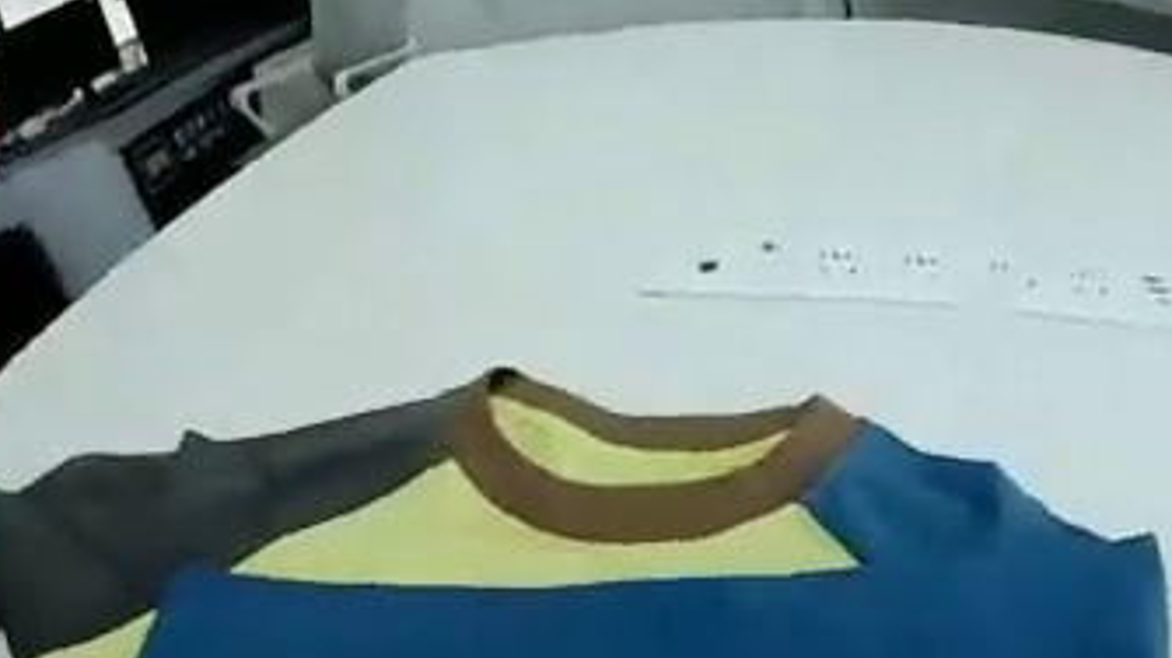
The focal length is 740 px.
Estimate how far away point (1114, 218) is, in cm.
28.8
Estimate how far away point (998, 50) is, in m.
0.541
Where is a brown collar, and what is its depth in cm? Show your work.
Pixel: (575, 509)
Edge pixels: (451, 447), (817, 481)
Span in the image = √((817 - 451)² + (481 - 447)²) = 368 px
Actual span ≈ 12.4 cm
Depth = focal length × actual span / span in the image = 740 × 12.4 / 368 = 24.9 cm
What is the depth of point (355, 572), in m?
0.231
